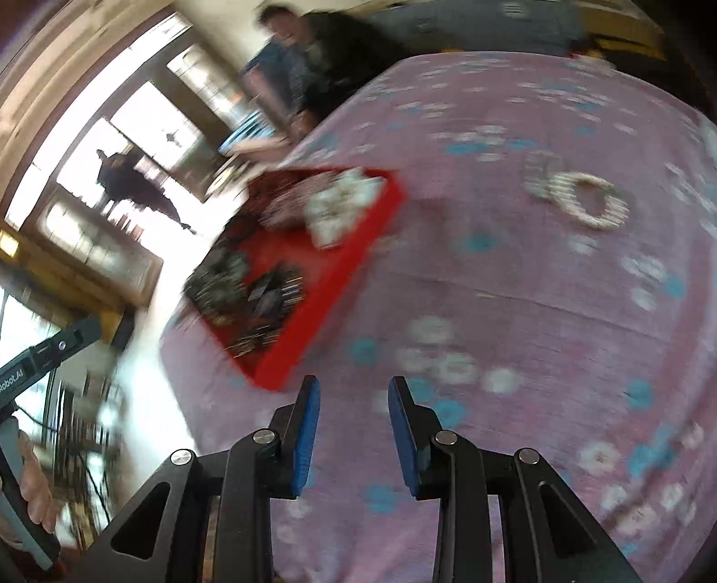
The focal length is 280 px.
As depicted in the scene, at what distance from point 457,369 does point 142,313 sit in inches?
138.69

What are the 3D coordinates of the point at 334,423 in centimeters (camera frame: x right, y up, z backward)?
(-1.8, -9.9, -19.4)

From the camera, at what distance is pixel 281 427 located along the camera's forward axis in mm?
82

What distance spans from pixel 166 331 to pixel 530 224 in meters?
0.510

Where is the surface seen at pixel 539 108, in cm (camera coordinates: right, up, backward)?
(24.5, 25.4, -26.0)

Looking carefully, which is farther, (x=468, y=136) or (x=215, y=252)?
(x=215, y=252)

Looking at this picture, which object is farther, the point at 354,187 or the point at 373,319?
the point at 354,187

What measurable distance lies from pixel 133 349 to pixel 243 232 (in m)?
3.097

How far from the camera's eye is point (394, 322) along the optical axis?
215 mm

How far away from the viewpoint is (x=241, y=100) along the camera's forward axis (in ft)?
9.323

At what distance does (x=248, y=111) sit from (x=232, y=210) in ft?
5.696

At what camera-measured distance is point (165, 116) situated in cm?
221.4

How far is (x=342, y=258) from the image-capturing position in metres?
0.237

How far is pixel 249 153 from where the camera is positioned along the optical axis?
8.481 ft

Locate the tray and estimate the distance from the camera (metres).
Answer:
(338, 288), 0.247 metres

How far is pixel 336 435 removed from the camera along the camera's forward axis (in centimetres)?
18.9

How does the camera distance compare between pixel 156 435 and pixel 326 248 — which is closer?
pixel 326 248

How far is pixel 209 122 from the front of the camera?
266.8 cm
